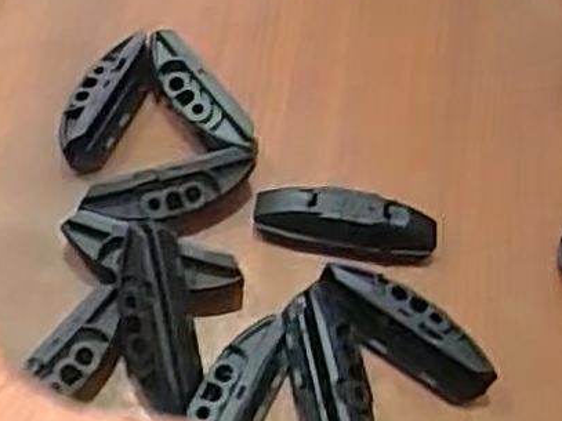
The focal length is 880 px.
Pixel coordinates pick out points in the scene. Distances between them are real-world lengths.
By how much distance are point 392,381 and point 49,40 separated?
21.9 centimetres

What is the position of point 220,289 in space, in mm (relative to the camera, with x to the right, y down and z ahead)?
(-23, 30, 336)

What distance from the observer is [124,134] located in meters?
0.384

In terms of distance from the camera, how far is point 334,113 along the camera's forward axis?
0.398m

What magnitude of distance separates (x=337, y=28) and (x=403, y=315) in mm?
161

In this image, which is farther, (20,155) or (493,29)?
(493,29)

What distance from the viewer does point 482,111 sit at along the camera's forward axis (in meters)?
0.412

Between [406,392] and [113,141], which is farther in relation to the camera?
[113,141]

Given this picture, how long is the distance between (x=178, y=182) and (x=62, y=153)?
0.055 m

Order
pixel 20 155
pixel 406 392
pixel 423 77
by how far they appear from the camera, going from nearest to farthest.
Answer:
pixel 406 392 < pixel 20 155 < pixel 423 77

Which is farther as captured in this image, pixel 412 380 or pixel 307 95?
pixel 307 95

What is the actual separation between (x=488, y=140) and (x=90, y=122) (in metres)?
0.176

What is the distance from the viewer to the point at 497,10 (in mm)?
443

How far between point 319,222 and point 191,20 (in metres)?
0.131

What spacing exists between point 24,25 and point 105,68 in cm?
6.0

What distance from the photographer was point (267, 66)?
1.340ft

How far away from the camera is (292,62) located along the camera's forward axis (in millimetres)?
412

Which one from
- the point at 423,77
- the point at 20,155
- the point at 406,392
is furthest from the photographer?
the point at 423,77

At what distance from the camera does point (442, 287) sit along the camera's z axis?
36.3 cm

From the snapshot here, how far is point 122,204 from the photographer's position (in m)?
0.345

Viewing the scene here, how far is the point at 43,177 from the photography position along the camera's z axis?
368mm

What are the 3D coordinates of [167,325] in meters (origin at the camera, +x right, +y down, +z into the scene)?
(-0.041, 0.042, 0.319)

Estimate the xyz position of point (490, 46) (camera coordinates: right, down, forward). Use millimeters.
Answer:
(101, -79, 432)
